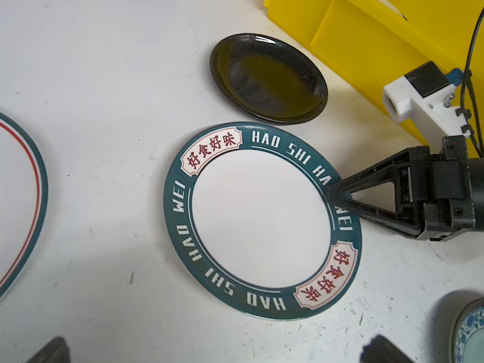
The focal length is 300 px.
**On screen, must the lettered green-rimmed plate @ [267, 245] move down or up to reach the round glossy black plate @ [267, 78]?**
Up.

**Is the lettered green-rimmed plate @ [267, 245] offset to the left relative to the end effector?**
No.

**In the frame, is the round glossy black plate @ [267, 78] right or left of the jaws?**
Right.

